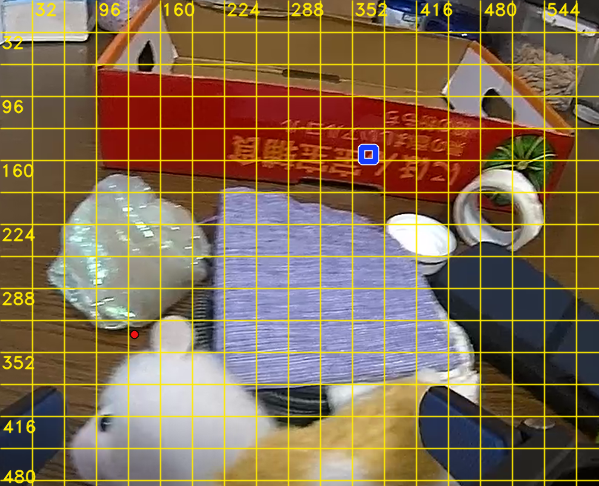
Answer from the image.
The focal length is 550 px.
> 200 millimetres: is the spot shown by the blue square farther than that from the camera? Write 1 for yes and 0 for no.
1
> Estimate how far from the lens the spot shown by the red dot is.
Around 242 millimetres.
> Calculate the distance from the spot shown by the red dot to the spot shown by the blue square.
Around 192 millimetres.
